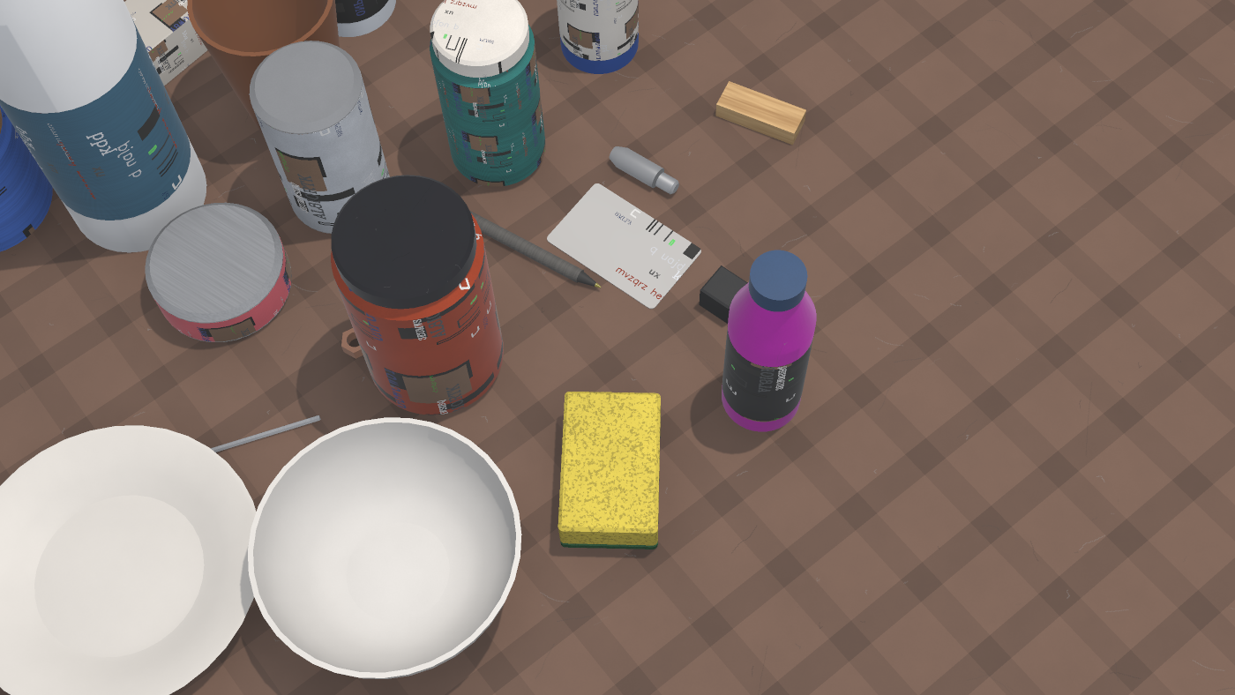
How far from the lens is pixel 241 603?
88.1cm

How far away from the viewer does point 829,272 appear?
3.248ft

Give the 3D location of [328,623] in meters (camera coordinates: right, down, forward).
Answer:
(-0.163, 0.155, 0.883)

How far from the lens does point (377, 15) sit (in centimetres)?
107.3

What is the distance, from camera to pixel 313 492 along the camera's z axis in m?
0.902

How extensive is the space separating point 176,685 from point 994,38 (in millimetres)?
670

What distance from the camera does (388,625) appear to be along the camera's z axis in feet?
2.919

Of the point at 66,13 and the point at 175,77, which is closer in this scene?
the point at 66,13

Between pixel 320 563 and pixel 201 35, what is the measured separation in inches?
12.74

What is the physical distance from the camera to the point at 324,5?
995mm

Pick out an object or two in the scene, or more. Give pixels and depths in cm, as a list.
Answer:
- bottle (768, 343): 84.3 cm

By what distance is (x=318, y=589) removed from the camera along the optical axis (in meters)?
0.895

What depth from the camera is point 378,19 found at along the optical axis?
1.077 meters

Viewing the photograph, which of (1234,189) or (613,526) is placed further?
(1234,189)

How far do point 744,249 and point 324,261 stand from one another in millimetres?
269

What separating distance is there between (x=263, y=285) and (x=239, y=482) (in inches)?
4.89

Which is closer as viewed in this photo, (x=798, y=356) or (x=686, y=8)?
(x=798, y=356)

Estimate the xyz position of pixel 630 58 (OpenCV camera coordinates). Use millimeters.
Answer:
(9, -196, 1063)
